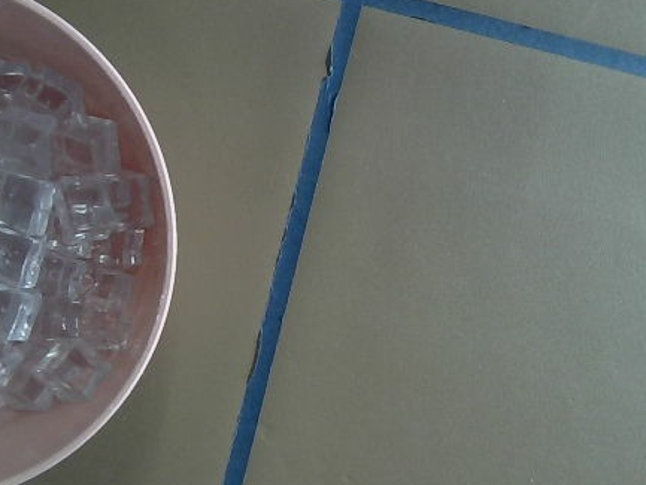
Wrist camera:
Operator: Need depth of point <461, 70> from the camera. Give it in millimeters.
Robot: Around 358 mm.
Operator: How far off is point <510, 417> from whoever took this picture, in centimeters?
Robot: Depth: 36.2 cm.
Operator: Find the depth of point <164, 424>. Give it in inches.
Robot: The camera is 13.7 in from point <164, 424>.
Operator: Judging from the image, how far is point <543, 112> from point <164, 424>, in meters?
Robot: Best guess: 0.251 m.
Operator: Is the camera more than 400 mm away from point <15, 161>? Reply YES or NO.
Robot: NO
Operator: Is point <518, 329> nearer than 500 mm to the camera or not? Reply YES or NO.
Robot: YES
